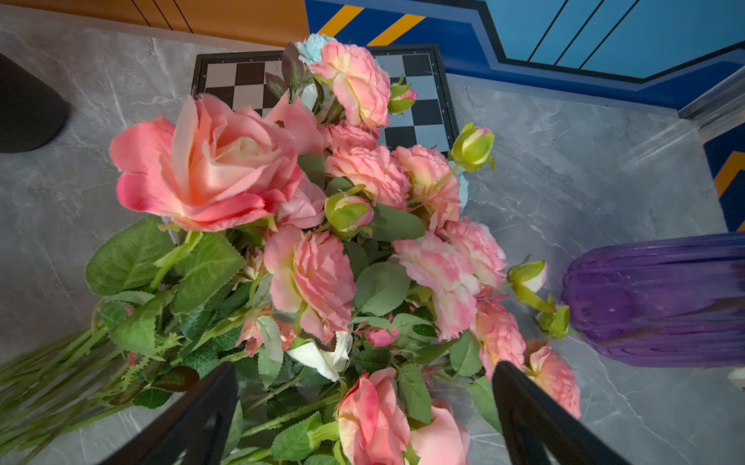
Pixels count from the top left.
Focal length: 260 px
- How far forward, along the gripper's axis, is the vase at (655, 297) from the tips of the jaws, in inches?
- 3.8 inches
- lateral offset of the pink rose at (213, 171) from the gripper fingers, in inches?
- 2.6 inches left
- Operator question: is the pink bloom at (435, 264) on the right of the gripper? Answer yes or no.
- yes
- Work out how far the checkerboard at (229, 74) is from the camera's viewpoint. Report lengths in inches.
- 12.8 inches
- To center the gripper on the vase at (655, 297), go left or right?
- right
